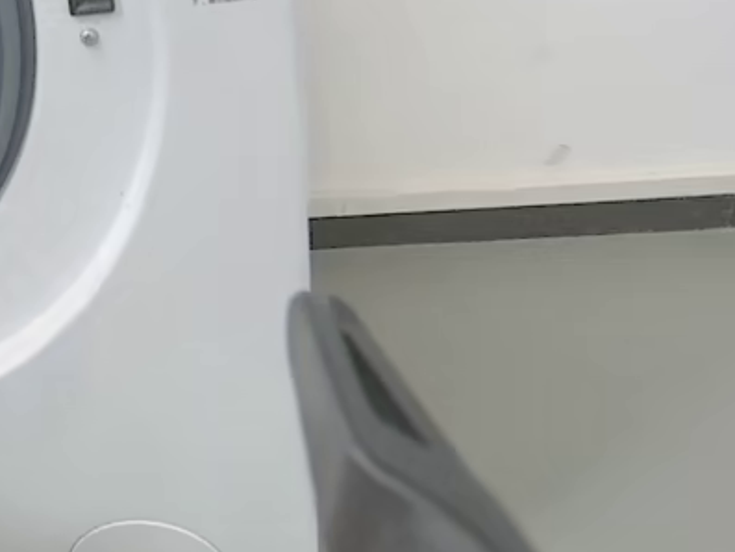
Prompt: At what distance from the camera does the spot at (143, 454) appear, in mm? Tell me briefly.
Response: 555mm from the camera.

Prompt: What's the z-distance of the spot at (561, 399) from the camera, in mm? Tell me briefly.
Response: It's 940mm away.

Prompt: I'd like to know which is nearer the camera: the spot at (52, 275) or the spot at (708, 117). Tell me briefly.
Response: The spot at (52, 275) is closer to the camera.

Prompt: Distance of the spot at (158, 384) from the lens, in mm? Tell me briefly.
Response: Somewhere near 527mm.

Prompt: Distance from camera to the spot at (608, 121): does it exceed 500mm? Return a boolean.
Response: True

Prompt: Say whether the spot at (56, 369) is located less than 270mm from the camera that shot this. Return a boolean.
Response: False

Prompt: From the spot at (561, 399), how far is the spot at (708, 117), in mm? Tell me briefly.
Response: Just about 390mm.

